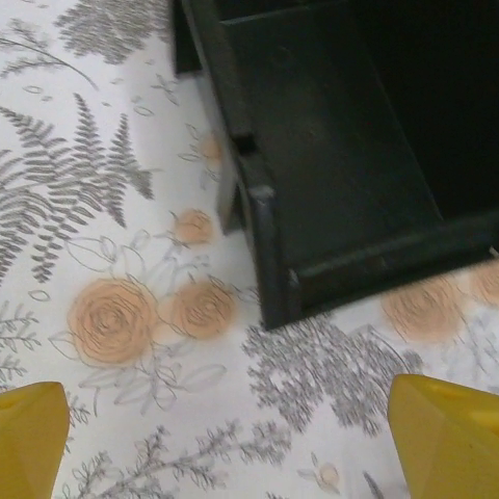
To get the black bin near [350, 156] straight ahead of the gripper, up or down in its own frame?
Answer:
In the gripper frame, pointing straight at the black bin near [350, 156] requires the gripper to move up.
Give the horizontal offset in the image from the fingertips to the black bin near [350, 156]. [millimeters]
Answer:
Centering the tool tip on the black bin near [350, 156] calls for a sideways translation of 66 mm right.
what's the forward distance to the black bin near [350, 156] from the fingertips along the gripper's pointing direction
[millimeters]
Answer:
Moving straight along its axis, the tool tip reaches the level of the black bin near [350, 156] after 140 mm.
